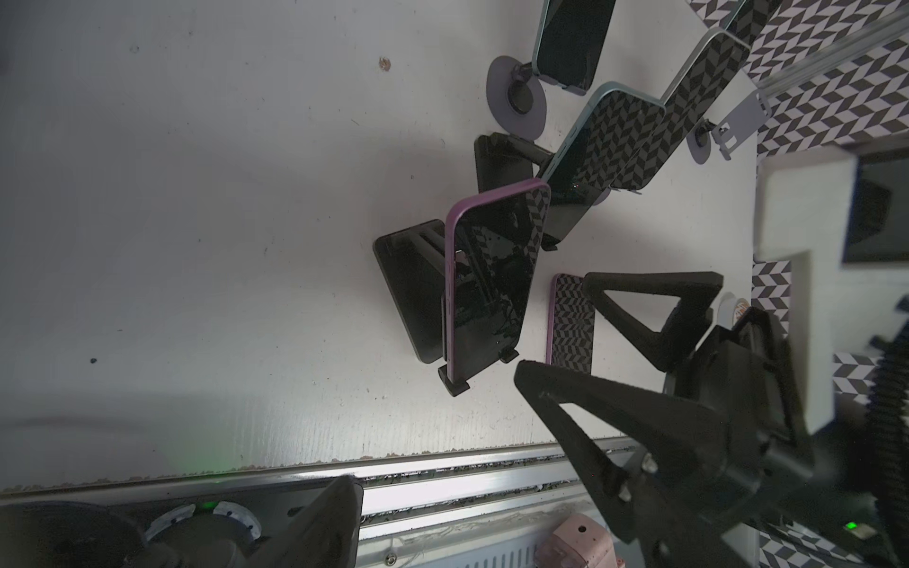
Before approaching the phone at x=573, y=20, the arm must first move 7.8 cm to the right and 17.7 cm up.
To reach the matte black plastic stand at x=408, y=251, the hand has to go left.
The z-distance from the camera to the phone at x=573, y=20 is 28.3 cm.
